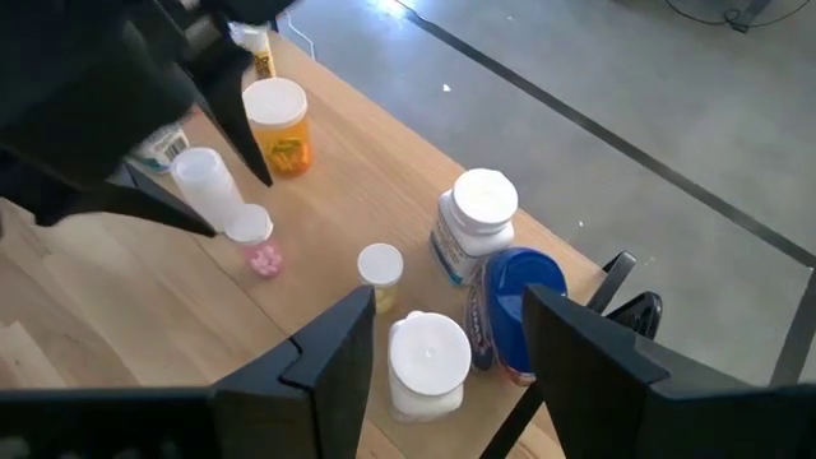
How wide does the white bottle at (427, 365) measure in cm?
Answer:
3.9 cm
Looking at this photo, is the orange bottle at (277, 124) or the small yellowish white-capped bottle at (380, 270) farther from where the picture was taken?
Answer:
The orange bottle
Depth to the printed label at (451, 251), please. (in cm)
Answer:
26.9 cm
